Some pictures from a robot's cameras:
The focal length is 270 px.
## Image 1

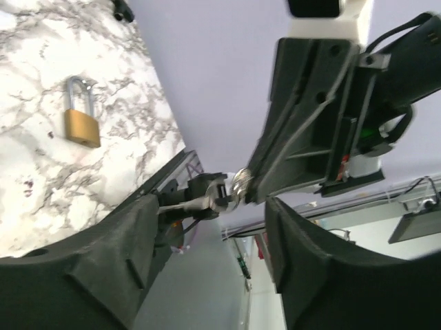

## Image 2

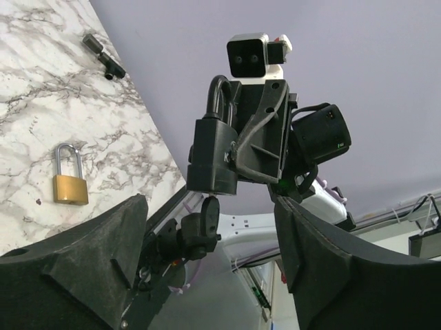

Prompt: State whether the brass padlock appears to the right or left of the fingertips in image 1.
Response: left

